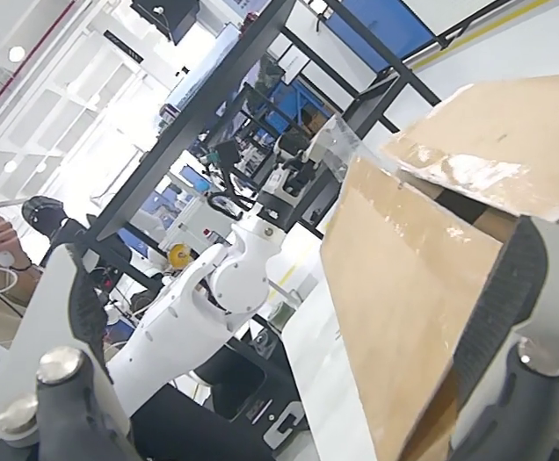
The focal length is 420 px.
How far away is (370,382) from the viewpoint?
234 millimetres

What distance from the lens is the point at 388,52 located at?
3.253 feet

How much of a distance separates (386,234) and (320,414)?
36.2cm

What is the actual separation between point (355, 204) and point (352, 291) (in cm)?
10.3

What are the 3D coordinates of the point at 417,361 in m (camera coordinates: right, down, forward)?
(0.062, 0.065, 0.199)

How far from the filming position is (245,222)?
60.6cm

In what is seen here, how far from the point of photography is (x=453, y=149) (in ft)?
0.97

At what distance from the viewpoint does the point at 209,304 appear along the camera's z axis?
0.59 metres

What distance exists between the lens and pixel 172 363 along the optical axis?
59.5cm

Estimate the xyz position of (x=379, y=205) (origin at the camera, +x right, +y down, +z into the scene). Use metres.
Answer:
(0.074, -0.013, 0.331)

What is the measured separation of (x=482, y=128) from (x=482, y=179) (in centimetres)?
7.5

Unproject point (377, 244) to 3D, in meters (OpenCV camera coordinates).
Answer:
(0.067, 0.016, 0.305)

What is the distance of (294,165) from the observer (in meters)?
0.60

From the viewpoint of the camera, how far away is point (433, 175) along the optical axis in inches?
11.12

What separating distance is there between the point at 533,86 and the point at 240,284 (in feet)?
1.37

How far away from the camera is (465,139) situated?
0.29 meters
